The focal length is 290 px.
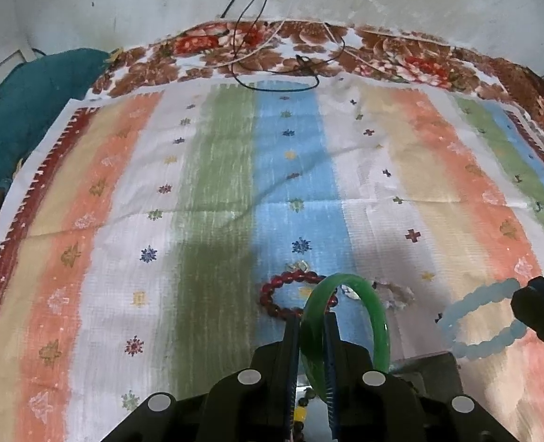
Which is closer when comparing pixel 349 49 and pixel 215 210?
pixel 215 210

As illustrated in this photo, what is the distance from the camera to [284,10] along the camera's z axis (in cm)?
72.9

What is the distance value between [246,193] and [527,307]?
0.340m

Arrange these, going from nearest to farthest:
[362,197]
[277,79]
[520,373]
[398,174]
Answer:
[520,373], [362,197], [398,174], [277,79]

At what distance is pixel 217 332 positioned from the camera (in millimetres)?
264

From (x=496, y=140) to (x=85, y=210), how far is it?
82.7cm

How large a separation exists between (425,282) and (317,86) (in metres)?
0.482

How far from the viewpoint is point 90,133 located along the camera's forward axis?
52.8 cm

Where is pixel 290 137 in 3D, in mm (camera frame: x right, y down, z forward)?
(28, -139, 466)

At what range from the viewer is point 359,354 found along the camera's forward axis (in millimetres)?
88

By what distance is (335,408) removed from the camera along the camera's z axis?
0.064m

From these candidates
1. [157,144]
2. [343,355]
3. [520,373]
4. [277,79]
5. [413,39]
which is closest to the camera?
[343,355]

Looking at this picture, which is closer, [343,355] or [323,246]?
[343,355]

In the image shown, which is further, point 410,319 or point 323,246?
point 323,246

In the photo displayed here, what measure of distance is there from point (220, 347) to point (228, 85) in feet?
1.812

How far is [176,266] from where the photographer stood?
31.6cm

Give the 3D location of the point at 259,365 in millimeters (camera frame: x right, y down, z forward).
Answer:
(-5, 46, 84)

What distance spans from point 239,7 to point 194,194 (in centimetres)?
70.8

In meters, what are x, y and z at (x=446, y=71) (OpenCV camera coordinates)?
(0.499, -0.471, 0.672)

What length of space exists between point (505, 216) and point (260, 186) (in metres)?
0.389

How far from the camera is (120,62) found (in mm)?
703

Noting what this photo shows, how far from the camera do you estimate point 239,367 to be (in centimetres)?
24.1

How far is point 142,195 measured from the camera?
15.43 inches
